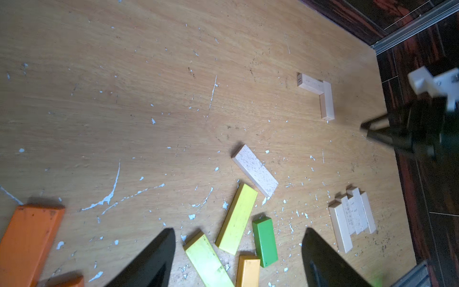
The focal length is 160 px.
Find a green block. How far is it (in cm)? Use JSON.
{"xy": [263, 230], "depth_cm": 25.1}
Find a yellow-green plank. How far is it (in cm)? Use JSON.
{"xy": [232, 231], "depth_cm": 22.8}
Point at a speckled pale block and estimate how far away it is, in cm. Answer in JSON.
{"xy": [244, 158], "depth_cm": 25.7}
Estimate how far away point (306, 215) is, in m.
0.317
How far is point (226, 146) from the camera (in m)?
0.260
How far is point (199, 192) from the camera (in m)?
0.229
